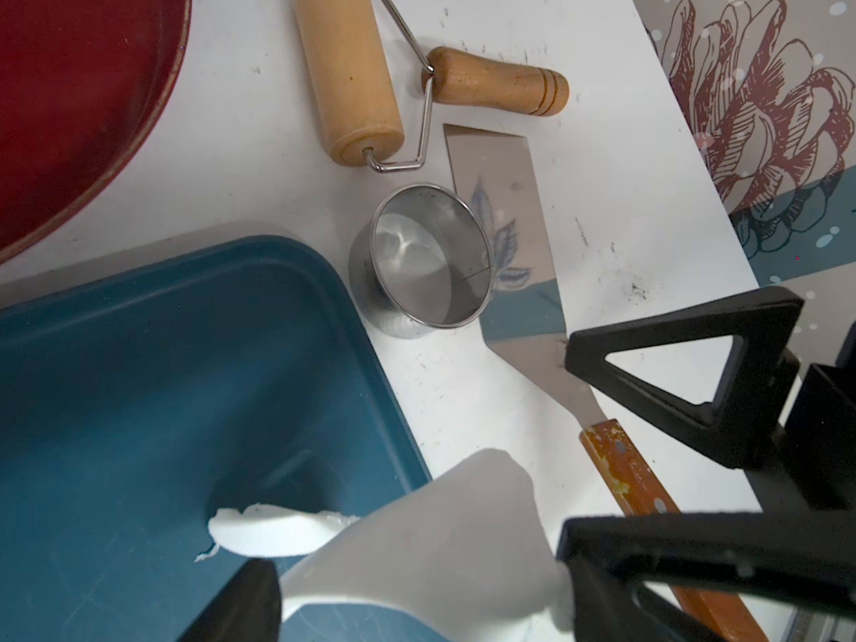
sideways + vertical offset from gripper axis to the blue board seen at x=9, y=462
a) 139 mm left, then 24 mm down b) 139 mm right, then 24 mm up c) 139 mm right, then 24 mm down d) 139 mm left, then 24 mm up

a)

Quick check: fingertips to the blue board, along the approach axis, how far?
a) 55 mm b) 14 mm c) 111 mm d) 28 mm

a)

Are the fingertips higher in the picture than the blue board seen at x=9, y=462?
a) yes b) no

b)

